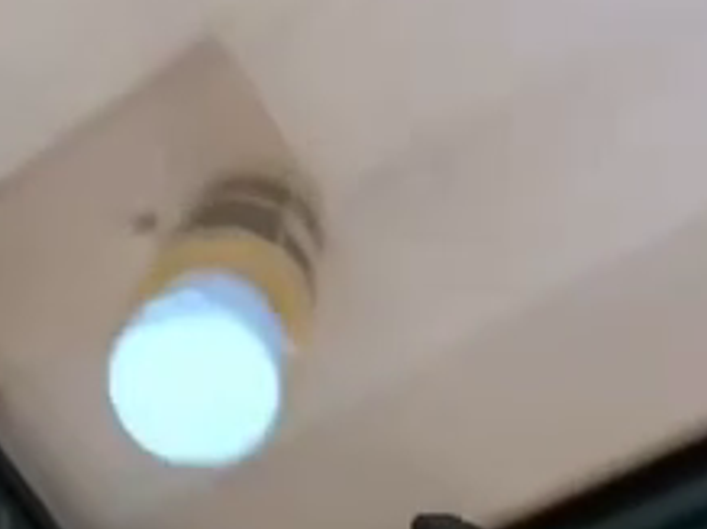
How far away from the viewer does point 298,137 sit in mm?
252

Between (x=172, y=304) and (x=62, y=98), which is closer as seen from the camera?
(x=172, y=304)

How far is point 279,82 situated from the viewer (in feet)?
0.815

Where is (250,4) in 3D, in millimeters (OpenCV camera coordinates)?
(-24, -59, 244)

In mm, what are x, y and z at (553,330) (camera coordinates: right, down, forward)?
(46, 16, 266)

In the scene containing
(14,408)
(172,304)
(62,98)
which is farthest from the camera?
(14,408)

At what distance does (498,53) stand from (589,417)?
0.091 metres

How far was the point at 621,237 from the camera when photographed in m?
0.260

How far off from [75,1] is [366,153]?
7.6 centimetres

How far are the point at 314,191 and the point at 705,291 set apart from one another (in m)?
0.092

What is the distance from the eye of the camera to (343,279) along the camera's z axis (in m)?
0.261

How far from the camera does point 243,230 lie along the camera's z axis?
0.638 ft

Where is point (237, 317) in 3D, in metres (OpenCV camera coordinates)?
(-0.018, 0.008, 0.164)

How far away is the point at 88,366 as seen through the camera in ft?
0.872

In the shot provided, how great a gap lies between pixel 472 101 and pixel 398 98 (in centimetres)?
1.6

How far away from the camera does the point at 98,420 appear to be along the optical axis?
0.270m

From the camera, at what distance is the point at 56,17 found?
0.797 ft

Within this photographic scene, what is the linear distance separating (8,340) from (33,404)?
0.76 inches

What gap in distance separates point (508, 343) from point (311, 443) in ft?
0.179

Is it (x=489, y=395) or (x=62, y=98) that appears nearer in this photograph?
(x=62, y=98)

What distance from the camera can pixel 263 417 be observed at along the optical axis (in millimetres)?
163

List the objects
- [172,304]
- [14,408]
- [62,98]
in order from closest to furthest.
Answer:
[172,304] → [62,98] → [14,408]
